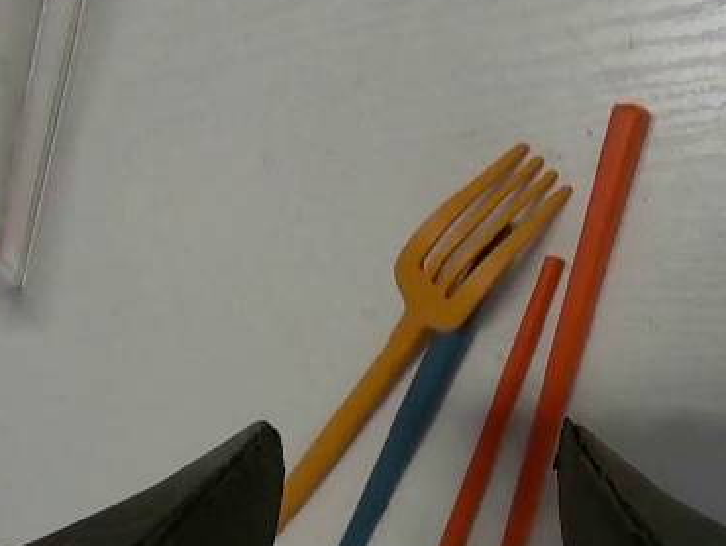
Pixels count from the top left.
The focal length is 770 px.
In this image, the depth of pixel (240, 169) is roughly 24 cm.
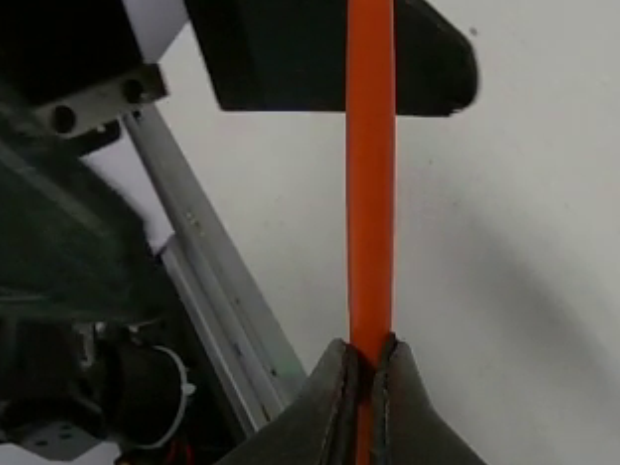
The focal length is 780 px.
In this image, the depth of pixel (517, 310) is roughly 38 cm.
